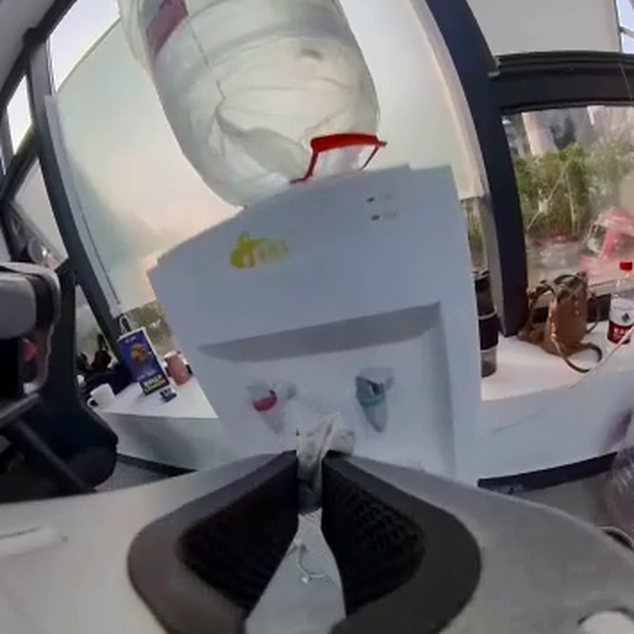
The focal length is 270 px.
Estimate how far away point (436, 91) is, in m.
0.542
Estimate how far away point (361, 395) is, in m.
0.229
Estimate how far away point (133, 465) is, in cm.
118.7
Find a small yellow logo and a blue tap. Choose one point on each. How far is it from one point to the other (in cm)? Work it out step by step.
Small yellow logo: at (259, 252), depth ≈ 20.6 cm
Blue tap: at (374, 393), depth ≈ 21.9 cm
Difference across the image ≈ 14.7 cm
Depth difference = 21.9 - 20.6 = 1.3 cm
Straight-line distance = sqrt(difference across the image^2 + depth difference^2) = sqrt(14.7^2 + 1.3^2) = 14.8 cm
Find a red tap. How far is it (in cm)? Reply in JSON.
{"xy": [265, 399], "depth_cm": 26.5}
